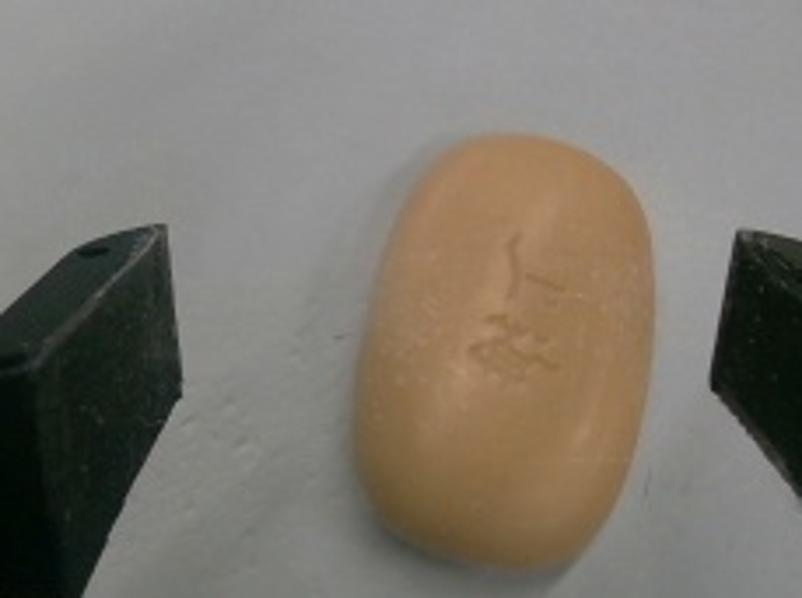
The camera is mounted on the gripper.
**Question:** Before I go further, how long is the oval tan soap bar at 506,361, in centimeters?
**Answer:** 8.7 centimeters.

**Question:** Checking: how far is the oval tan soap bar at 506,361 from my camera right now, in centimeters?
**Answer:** 14.2 centimeters.

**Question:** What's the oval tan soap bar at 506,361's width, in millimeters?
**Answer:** 55 millimeters.

